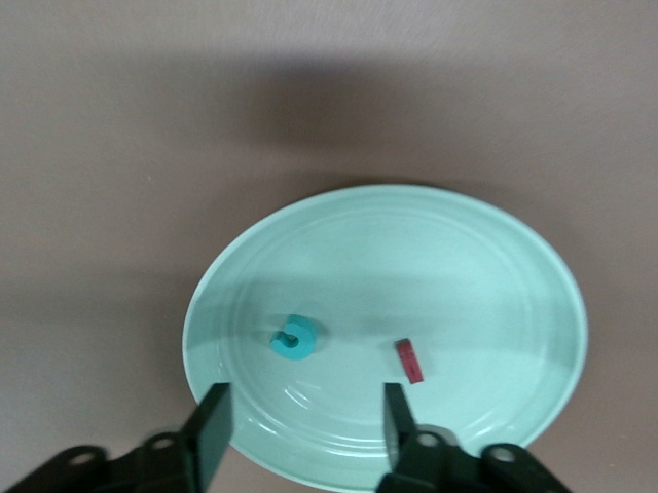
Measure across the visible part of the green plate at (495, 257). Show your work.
Real span ≈ 19.1 cm
Opposite edges: (191, 389), (571, 276)
Span in pixels = √((571 − 191)² + (389 − 276)²) = 396 px
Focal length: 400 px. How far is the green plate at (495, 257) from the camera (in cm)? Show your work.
Distance = focal length × real span / span in pixels = 400 × 19.1 / 396 = 19.3 cm
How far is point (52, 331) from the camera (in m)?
0.224
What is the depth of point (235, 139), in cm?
17.5
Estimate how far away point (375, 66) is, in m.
0.161
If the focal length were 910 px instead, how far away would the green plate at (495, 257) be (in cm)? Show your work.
Distance = focal length × real span / span in pixels = 910 × 19.1 / 396 = 43.9 cm
